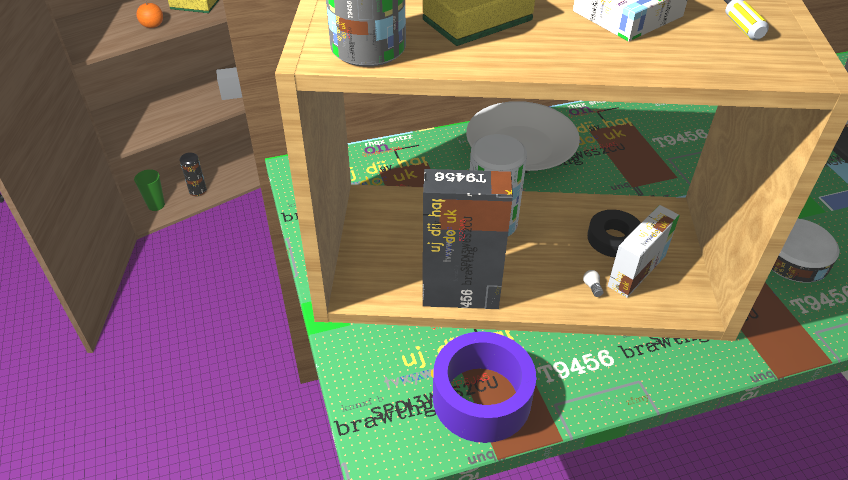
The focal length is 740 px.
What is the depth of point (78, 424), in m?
1.703
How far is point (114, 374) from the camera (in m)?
1.800
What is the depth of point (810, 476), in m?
1.625
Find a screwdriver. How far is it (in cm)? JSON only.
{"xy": [747, 19], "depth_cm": 65.5}
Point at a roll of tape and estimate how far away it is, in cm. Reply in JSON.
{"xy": [489, 358], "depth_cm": 79.7}
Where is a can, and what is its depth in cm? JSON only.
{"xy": [807, 253], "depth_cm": 89.0}
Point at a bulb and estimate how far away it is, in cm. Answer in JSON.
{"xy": [593, 282], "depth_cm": 86.0}
